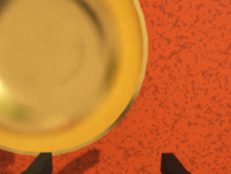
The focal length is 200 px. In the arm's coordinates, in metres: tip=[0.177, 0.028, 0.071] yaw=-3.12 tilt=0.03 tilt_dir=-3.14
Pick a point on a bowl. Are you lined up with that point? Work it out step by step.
Bowl: at (32, 41)
Spot straight below the gripper: (104, 128)
Gap right in the image ≈ -0.060 m
Gap up in the image ≈ 0.080 m
Image right, in the arm's axes = (cos(yaw), sin(yaw)) = (cos(-3.12), sin(-3.12)) = (-1.000, -0.022)
Image up, in the arm's axes = (-sin(yaw), cos(yaw)) = (0.022, -1.000)
Move = gap right × image right + gap up × image up = -0.060 × (-1.000, -0.022) + 0.080 × (0.022, -1.000) = (0.062, -0.079) m
New position = tip + move = (0.177, 0.028) + (0.062, -0.079) = (0.239, -0.051) m
Distance to move = √(0.062² + (-0.079)²) = 0.100 m
Lined up (within 0.02 m)? 0.100 ≥ 0.02, so no
